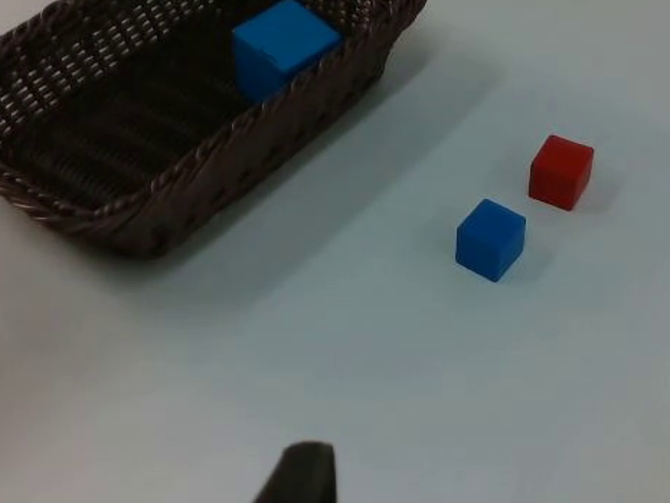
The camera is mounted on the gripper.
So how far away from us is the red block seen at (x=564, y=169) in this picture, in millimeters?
513
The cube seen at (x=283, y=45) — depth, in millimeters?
544
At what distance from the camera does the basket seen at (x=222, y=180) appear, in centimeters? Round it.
51
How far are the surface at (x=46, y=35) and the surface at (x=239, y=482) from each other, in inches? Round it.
13
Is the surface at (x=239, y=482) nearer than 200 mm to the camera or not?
no
